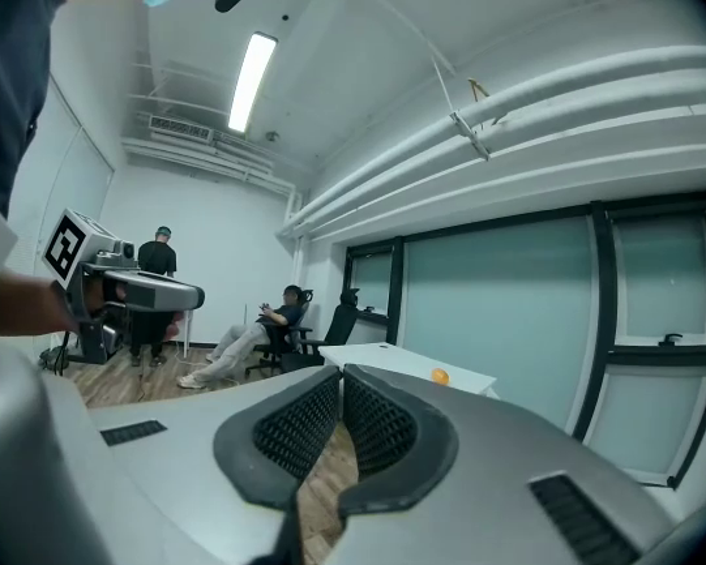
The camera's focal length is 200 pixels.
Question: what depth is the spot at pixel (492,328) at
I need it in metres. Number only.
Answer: 1.33

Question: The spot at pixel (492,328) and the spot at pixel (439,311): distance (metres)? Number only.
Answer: 0.49

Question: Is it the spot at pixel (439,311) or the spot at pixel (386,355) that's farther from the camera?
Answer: spot at pixel (439,311)

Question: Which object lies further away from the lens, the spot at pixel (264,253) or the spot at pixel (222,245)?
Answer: spot at pixel (264,253)

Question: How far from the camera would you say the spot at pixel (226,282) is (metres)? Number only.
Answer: 2.75

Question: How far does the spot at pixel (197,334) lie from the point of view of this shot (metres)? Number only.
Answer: 2.49

